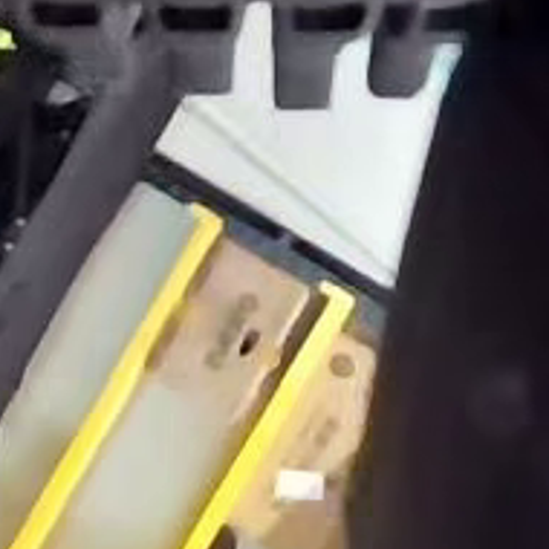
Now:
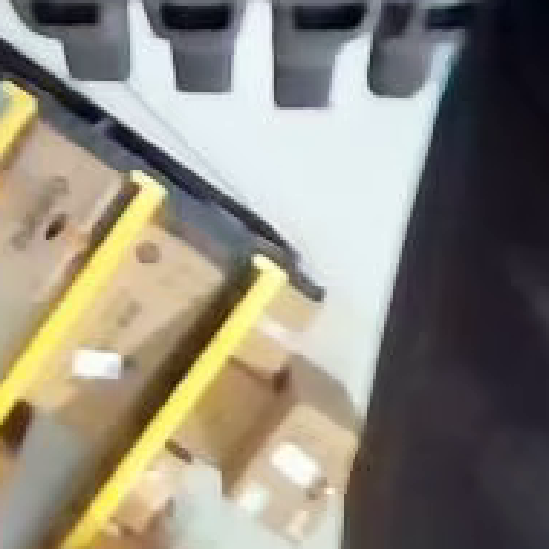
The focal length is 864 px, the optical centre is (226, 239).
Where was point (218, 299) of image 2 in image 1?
hidden
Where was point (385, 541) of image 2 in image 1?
on the gripper
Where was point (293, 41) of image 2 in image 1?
on the gripper
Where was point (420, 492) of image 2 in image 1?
on the gripper
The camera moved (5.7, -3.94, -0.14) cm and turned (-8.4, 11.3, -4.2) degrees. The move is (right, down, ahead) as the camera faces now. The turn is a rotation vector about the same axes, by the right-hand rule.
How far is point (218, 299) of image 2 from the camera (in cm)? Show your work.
Same point in image 1: hidden, so can't triangulate
Depth by eye ≈ 216.0 cm
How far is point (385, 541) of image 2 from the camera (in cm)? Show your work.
Same point in image 1: it moves with the camera, so can't triangulate
Depth by eye ≈ 6.6 cm
